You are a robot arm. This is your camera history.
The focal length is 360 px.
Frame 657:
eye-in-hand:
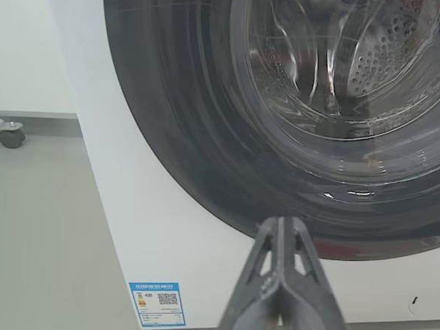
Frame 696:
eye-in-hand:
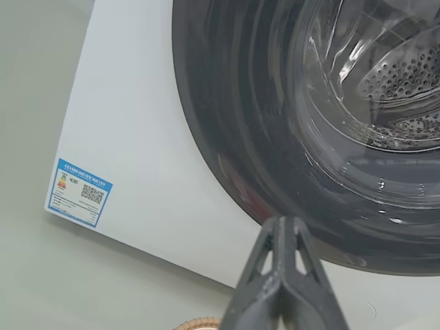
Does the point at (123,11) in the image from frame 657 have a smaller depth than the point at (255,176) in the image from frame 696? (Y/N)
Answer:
Y
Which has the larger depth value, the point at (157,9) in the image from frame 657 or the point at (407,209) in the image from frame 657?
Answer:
the point at (407,209) in the image from frame 657
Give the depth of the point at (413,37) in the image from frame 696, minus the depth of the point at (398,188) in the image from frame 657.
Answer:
-6.0 centimeters
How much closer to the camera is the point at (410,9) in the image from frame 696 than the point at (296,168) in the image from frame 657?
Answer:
8.1 centimeters
